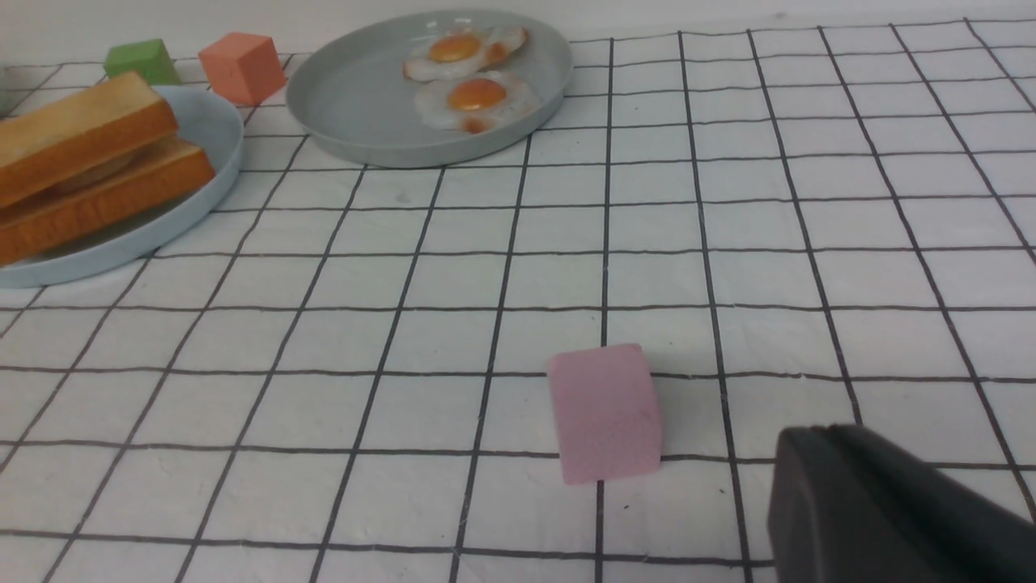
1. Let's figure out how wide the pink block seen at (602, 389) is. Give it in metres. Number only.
0.035
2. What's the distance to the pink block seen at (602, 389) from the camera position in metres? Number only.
0.252
